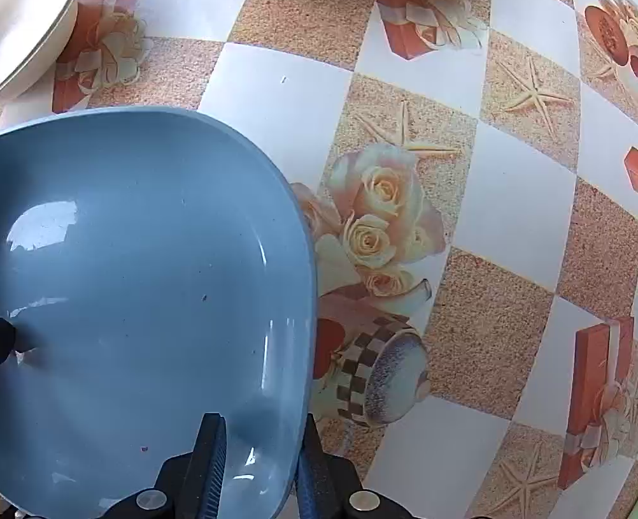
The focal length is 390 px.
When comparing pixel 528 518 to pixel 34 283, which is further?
pixel 528 518

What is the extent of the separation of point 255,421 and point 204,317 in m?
0.039

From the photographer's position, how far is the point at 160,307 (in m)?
0.127

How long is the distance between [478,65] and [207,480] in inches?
11.14

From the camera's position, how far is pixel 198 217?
12.3 cm

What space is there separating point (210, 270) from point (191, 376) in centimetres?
3.8

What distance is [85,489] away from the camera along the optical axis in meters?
0.113

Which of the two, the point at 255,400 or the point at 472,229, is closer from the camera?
the point at 255,400

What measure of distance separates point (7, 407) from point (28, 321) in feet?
0.129

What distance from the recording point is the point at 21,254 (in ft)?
0.403

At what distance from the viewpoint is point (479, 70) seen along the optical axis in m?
0.236

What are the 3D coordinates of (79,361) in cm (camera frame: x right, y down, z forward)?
(-9.0, 3.7, 12.6)

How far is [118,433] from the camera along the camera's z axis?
0.124 metres

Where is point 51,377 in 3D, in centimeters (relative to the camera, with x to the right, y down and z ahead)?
(-10.5, 4.4, 12.4)

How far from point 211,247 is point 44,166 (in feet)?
0.232

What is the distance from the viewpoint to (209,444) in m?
0.086

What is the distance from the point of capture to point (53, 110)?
22.2 cm

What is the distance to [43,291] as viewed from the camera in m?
0.125

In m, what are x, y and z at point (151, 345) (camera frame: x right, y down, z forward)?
(-0.059, 0.030, 0.127)

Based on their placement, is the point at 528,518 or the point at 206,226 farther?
the point at 528,518
